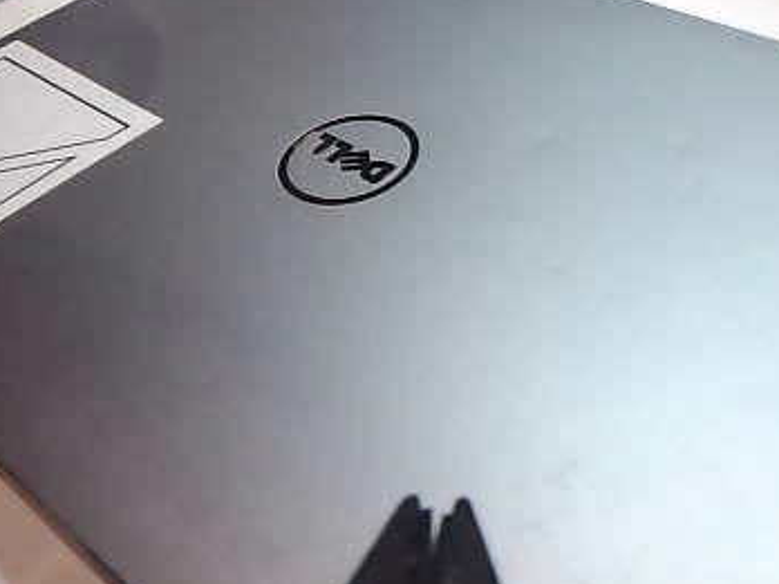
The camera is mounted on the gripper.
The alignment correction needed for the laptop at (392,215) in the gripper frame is 3.2 centimeters left and 7.2 centimeters down.
